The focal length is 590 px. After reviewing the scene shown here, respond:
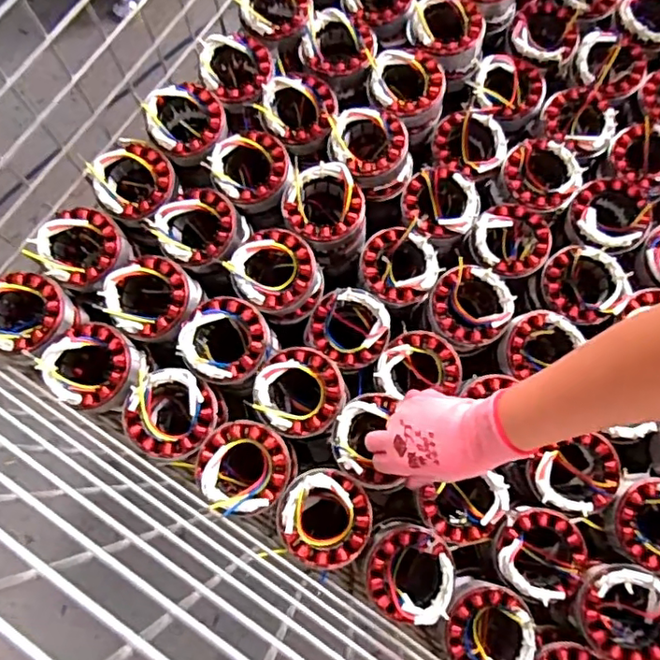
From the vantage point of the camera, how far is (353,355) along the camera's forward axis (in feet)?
2.089

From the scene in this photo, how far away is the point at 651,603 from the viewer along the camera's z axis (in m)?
0.549

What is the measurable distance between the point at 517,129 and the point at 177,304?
465mm

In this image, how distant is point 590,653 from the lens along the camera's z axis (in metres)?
0.542

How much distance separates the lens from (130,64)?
591mm

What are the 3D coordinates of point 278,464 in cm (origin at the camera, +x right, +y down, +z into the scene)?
(-4.9, 12.6, 55.1)

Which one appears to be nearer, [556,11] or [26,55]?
[26,55]

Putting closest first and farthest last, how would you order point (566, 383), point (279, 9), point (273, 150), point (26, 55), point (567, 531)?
1. point (566, 383)
2. point (26, 55)
3. point (567, 531)
4. point (273, 150)
5. point (279, 9)

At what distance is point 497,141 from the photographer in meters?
0.690

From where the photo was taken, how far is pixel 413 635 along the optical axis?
57.1cm

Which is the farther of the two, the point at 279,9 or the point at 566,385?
the point at 279,9

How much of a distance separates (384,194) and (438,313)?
0.515ft

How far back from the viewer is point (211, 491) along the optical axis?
0.536 metres

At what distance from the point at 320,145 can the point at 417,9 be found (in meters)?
0.195

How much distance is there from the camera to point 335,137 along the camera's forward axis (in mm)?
640

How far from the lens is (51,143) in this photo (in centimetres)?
56.2

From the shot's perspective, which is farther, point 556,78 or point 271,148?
point 556,78

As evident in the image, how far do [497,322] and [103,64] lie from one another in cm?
47.0

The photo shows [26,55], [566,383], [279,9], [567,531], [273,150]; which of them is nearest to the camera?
[566,383]

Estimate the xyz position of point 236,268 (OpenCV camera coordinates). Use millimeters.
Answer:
(-96, -62, 599)

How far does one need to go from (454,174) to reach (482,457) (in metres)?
0.344

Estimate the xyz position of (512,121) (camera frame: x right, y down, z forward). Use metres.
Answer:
(0.222, -0.254, 0.713)

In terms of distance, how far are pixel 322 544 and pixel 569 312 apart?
1.176 feet
